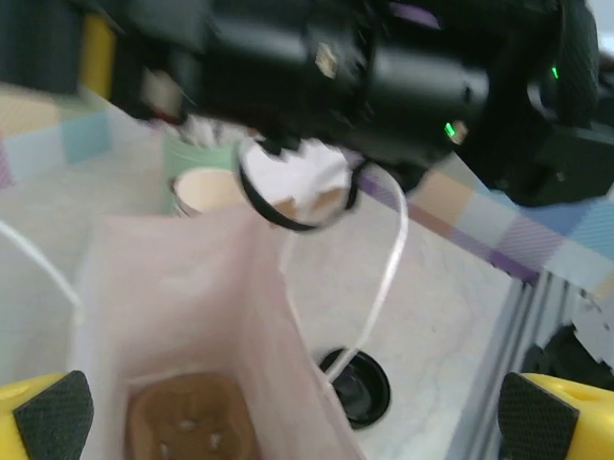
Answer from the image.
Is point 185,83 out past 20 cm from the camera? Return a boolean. false
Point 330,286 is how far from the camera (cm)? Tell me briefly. 61.6 cm or so.
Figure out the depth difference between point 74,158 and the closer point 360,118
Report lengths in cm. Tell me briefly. Roughly 53.8 cm.
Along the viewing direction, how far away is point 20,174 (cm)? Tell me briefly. Around 62.3 cm.
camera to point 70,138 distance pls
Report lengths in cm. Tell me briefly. Estimated at 66.5 cm.
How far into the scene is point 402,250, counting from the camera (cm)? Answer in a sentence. The depth is 72.0 cm.
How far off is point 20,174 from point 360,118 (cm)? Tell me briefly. 65.9 cm
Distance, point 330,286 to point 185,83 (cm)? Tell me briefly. Roughly 51.9 cm in a straight line.
